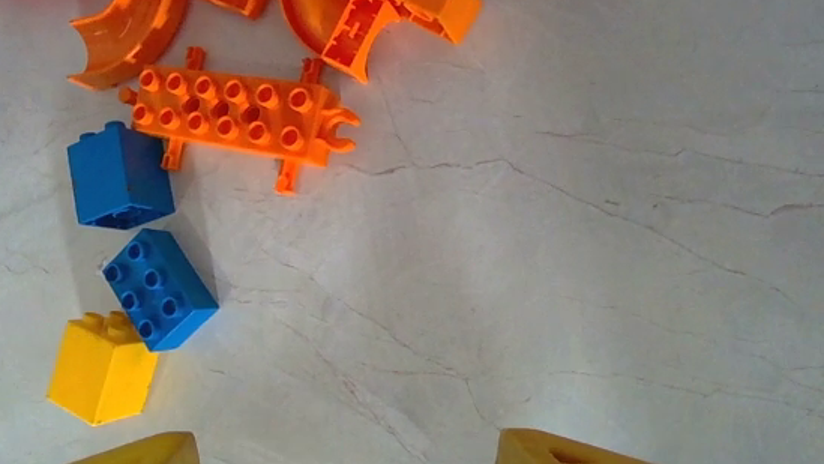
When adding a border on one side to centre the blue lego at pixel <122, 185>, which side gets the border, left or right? left
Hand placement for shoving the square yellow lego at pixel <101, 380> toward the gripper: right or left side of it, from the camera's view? left
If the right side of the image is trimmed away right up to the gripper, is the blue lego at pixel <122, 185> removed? no
